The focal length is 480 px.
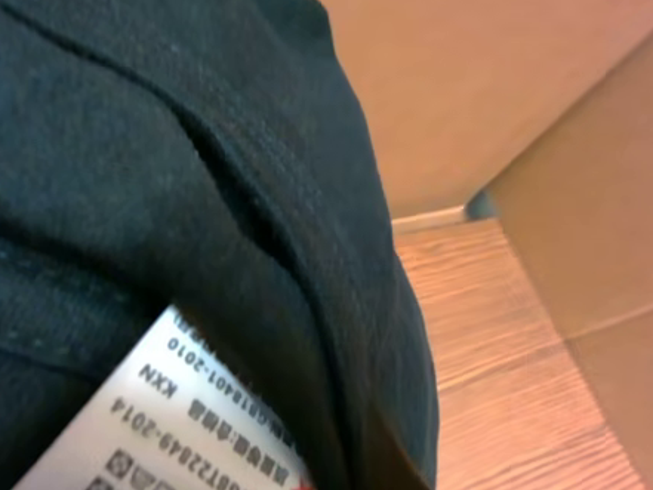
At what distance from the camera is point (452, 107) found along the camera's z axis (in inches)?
14.87

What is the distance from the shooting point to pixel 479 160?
496 millimetres

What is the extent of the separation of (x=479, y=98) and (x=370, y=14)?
6.33 inches

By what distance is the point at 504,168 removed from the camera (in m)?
0.561

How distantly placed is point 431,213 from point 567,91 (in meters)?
0.202

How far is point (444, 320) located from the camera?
0.497m

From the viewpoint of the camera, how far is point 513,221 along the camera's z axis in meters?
0.567

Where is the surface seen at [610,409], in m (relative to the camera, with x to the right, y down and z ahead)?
(0.291, 0.168, 0.497)

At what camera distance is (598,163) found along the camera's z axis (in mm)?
459

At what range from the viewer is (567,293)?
1.704ft

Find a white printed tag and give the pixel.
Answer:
(166, 416)

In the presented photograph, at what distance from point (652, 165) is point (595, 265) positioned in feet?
0.369

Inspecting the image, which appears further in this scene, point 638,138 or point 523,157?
point 523,157

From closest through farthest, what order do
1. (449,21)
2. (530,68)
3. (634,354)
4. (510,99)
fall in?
1. (449,21)
2. (530,68)
3. (510,99)
4. (634,354)

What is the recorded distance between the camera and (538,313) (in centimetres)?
53.9

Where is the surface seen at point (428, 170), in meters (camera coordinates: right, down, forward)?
(0.101, -0.073, 0.475)

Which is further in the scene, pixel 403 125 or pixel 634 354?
pixel 634 354

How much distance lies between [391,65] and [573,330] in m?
0.374
